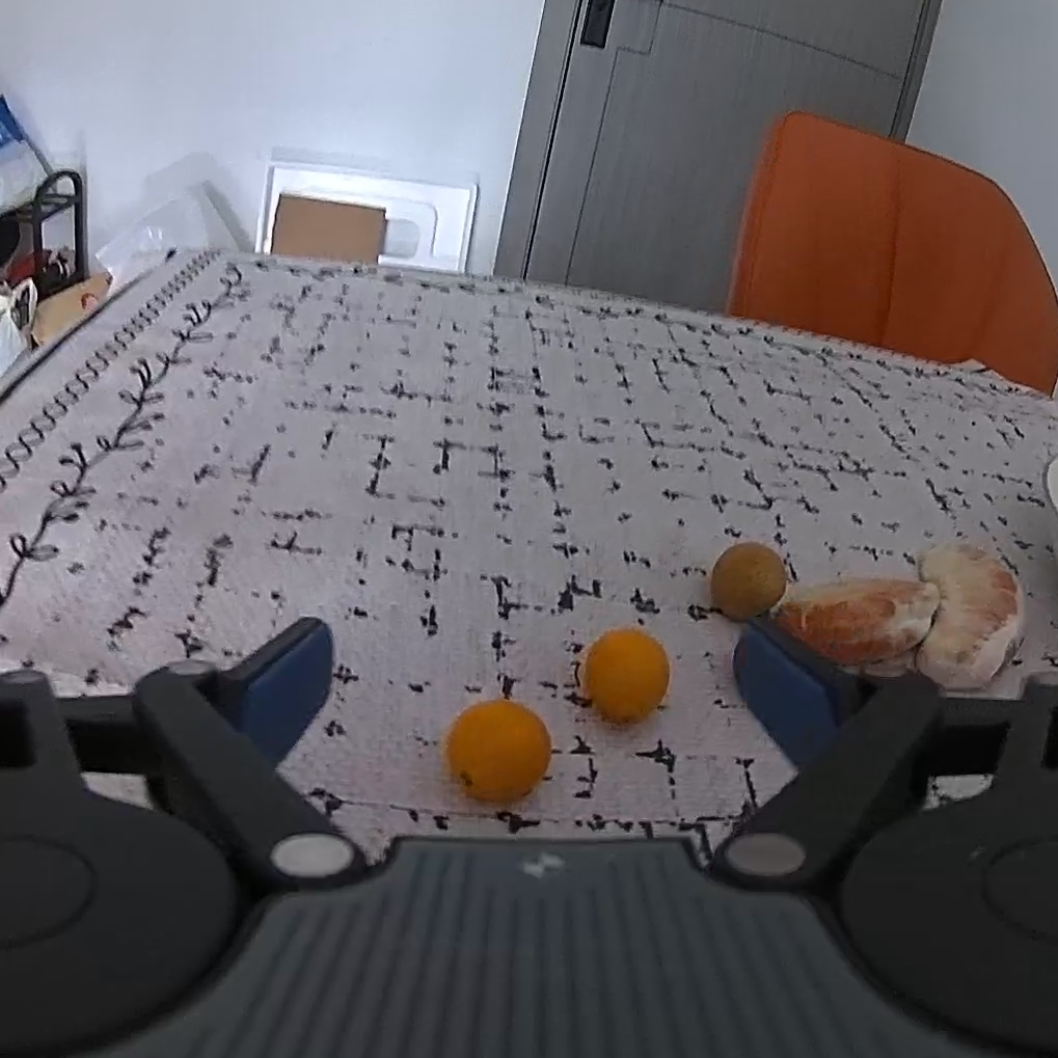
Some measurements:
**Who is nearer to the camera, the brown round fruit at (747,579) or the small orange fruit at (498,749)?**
The nearer one is the small orange fruit.

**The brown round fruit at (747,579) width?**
It's about 2.7 cm across.

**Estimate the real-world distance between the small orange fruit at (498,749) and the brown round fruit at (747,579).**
11.1 cm or so.

